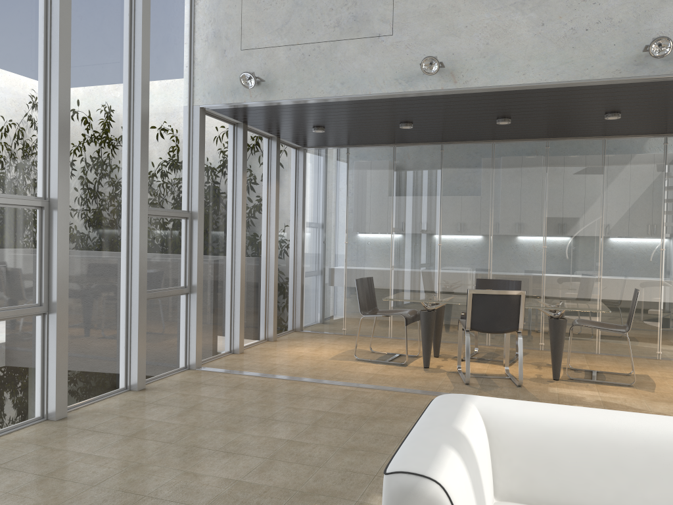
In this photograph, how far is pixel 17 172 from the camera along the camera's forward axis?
4024mm

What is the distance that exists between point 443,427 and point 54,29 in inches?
154

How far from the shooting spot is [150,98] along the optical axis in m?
5.35

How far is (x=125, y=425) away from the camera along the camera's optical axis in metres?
4.18

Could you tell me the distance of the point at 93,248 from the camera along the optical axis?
186 inches

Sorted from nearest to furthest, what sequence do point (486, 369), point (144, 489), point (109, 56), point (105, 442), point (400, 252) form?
point (144, 489) < point (105, 442) < point (109, 56) < point (486, 369) < point (400, 252)

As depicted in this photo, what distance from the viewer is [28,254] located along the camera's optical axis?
413 centimetres

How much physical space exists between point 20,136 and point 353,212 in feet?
16.0

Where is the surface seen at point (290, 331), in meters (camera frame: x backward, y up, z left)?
(-8.50, -1.15, 0.68)

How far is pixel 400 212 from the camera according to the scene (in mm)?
8073

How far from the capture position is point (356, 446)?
12.7 ft

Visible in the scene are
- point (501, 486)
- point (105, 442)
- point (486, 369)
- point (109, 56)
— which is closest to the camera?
point (501, 486)

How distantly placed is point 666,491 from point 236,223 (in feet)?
17.8

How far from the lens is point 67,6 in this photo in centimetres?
426

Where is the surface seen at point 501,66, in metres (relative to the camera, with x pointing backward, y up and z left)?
(-4.94, 1.57, -1.40)

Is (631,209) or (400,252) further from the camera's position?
(400,252)

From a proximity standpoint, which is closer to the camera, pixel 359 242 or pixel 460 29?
pixel 460 29

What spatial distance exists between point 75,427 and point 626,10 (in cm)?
523

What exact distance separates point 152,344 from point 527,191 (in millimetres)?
4924

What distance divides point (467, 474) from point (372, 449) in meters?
2.05

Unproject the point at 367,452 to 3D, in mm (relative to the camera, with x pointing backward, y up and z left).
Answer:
(-3763, -1288, -202)

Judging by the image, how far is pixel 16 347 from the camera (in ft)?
13.3

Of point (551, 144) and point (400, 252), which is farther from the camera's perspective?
point (400, 252)
